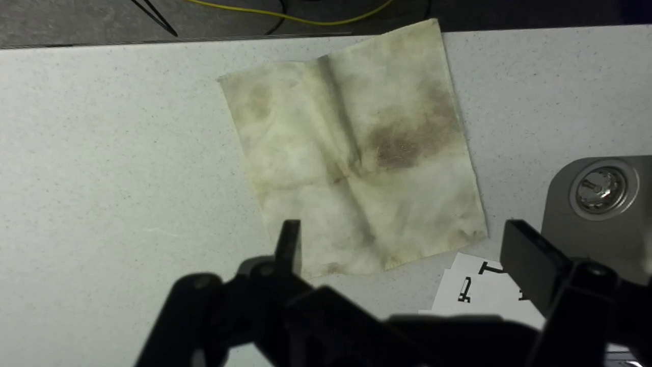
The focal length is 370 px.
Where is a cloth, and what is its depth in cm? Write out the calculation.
Location: (347, 121)
Endpoints: (329, 54), (387, 268)
Span in the image = √((387 − 329)² + (268 − 54)²) = 222 px
True span ≈ 28.9 cm
Depth = focal length × true span ÷ span in the image = 370 × 28.9 ÷ 222 = 48.2 cm
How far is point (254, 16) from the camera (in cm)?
121.4
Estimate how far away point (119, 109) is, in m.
0.446
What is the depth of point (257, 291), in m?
0.109
